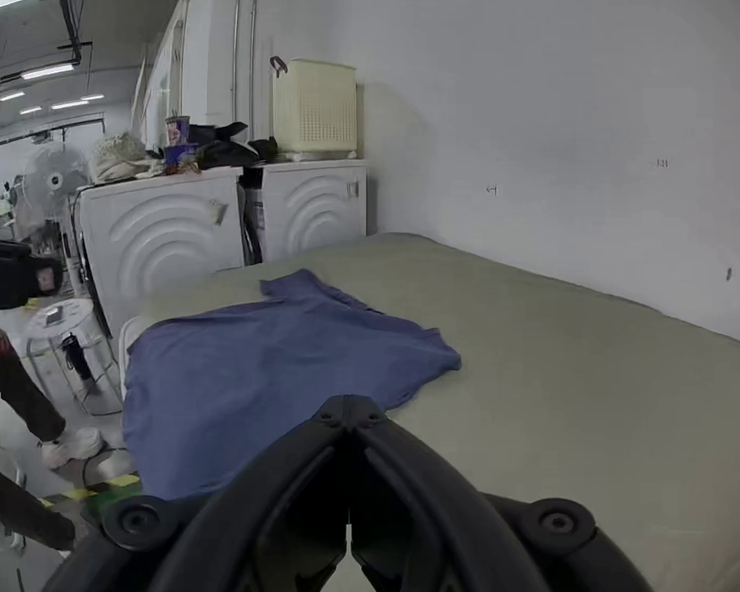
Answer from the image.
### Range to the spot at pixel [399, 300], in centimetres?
roughly 76.5 cm

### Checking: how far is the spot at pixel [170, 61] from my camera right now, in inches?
roughly 71.2 in

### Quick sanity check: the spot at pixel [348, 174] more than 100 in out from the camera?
no

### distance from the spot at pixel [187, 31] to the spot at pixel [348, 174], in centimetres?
roughly 215.5 cm

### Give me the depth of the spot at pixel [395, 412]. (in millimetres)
roughly 438 mm

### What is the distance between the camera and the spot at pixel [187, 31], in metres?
roughly 1.537 m

